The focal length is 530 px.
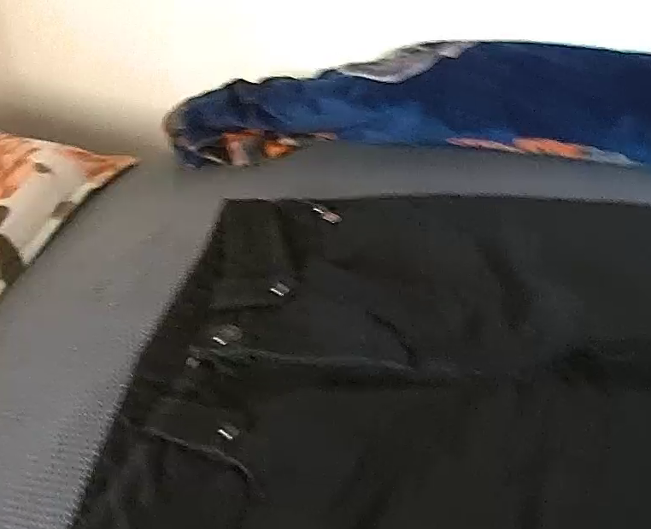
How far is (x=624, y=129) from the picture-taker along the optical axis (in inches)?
17.27

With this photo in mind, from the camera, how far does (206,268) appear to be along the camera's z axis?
0.405 meters

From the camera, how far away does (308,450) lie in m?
0.256

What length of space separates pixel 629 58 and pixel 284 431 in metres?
0.469

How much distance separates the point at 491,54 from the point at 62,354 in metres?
0.458

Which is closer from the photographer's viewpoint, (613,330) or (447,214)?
(613,330)

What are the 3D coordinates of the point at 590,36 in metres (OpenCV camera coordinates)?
(0.264, -0.266, 0.485)

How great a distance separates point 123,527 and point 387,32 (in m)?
0.539

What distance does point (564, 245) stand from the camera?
1.191 ft

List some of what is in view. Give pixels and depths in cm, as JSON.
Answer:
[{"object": "pants", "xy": [507, 487], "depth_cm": 22.2}]

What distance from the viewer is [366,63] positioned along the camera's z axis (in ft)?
1.749

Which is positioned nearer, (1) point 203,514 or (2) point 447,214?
(1) point 203,514

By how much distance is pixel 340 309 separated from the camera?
32.4 cm

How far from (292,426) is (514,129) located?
358 mm

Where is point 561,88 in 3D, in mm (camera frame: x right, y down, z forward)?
(210, -179, 448)

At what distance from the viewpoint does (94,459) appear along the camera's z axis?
0.289m

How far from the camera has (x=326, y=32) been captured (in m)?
0.581

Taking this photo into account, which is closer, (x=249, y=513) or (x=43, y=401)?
(x=249, y=513)
